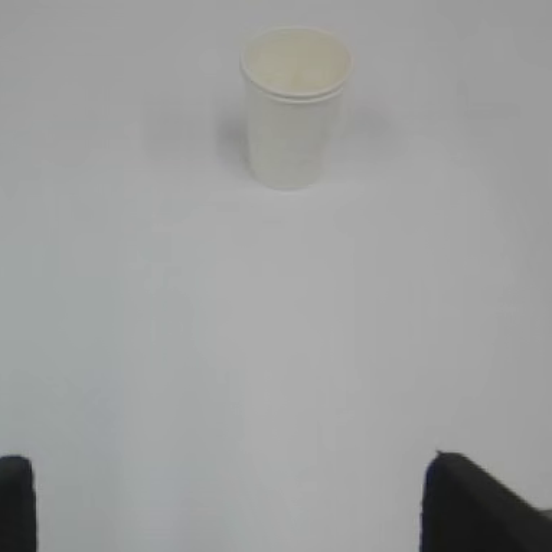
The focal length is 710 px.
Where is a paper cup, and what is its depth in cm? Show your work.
Pixel: (294, 65)
Edge pixels: (247, 108), (339, 108)
Size in the image = 339 - 247 = 92 px
Physical size ≈ 5.9 cm
Depth = focal length × physical size / size in the image = 710 × 5.9 / 92 = 45.5 cm
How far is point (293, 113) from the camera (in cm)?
44.4
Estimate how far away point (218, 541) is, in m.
0.354
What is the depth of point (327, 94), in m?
0.438
